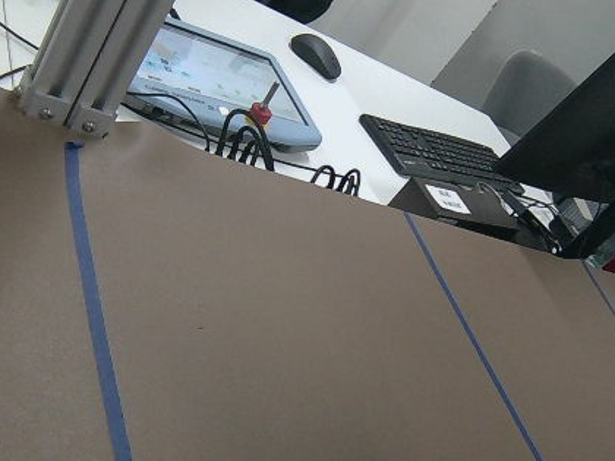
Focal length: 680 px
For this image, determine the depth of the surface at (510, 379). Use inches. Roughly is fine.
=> approximately 27 inches
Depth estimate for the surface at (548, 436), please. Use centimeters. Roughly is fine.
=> approximately 64 centimeters
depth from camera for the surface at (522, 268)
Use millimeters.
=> approximately 895 millimeters
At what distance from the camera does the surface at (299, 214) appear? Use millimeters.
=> approximately 668 millimeters
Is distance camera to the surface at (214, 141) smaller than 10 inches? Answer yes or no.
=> no
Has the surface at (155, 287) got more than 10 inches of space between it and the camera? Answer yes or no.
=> yes
